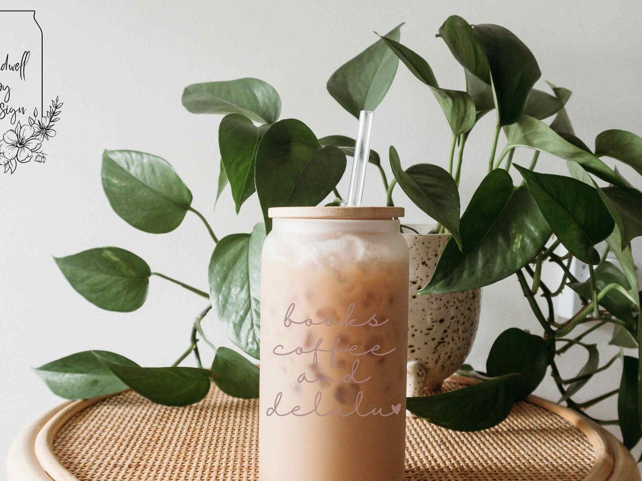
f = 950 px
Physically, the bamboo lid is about 7 centimeters in length.
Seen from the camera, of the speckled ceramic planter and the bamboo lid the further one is the speckled ceramic planter.
